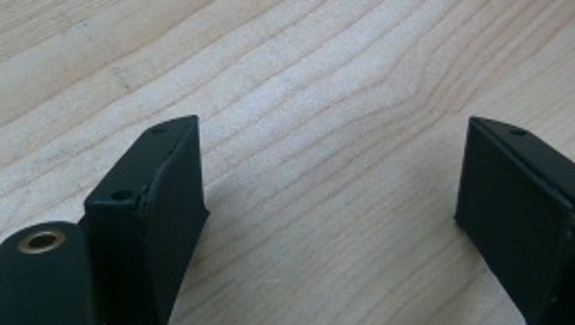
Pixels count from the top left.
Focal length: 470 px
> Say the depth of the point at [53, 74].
12.1 centimeters
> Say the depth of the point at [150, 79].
12.0 centimeters
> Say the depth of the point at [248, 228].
10.2 centimeters
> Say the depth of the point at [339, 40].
12.6 centimeters
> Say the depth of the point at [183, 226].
8.2 centimeters
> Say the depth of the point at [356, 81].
11.9 centimeters
